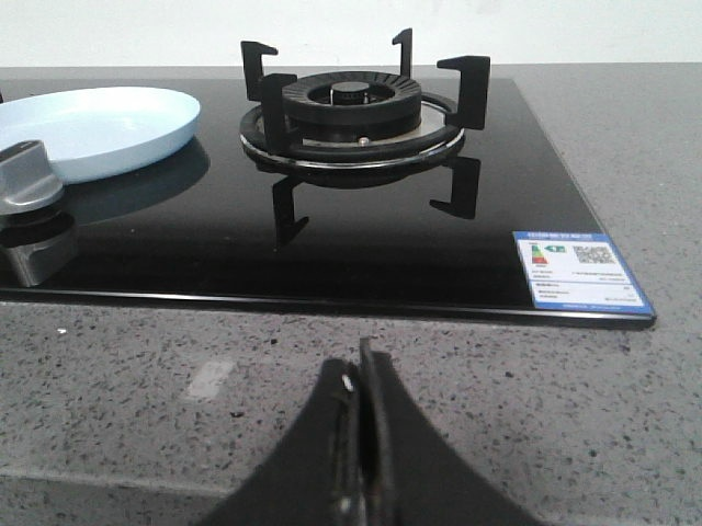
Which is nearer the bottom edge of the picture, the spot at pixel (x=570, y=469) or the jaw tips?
the spot at pixel (x=570, y=469)
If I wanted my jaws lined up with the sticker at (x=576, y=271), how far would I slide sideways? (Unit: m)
0.100 right
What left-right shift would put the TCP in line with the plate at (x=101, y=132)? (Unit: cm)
20.0 left
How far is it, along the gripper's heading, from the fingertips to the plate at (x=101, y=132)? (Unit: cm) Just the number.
33.6
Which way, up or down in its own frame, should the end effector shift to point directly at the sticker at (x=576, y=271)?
down
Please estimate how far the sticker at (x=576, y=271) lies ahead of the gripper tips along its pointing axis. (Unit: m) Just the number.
0.131
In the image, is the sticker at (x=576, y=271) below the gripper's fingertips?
no
